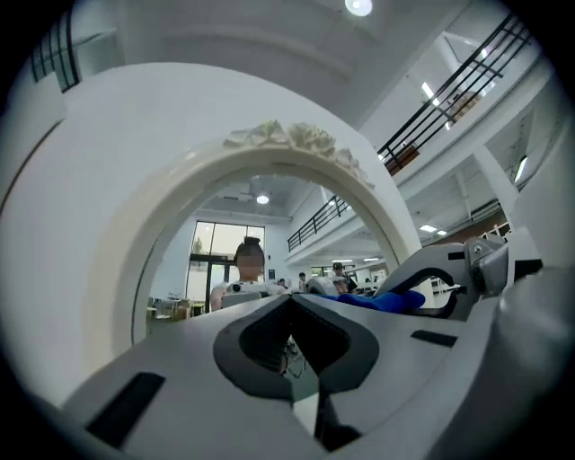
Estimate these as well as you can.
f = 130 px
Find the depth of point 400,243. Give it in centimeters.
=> 24.2cm
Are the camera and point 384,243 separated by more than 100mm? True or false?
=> true
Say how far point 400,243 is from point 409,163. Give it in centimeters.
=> 268.9cm
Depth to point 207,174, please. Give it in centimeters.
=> 14.7cm
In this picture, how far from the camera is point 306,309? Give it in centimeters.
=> 8.4cm
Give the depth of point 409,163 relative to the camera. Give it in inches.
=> 70.1in
